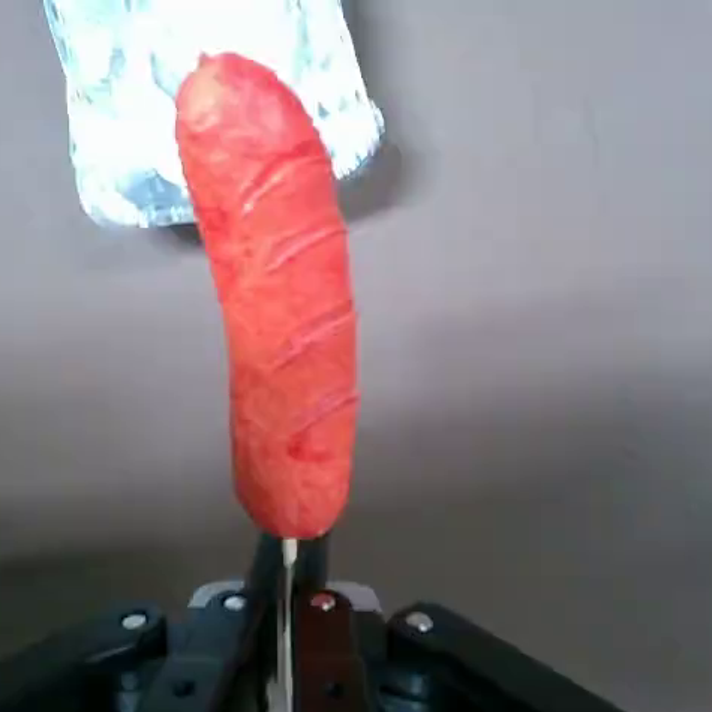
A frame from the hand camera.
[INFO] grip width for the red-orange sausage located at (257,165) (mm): 24
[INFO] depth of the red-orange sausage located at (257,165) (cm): 9.7
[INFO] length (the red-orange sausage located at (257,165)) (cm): 9.1
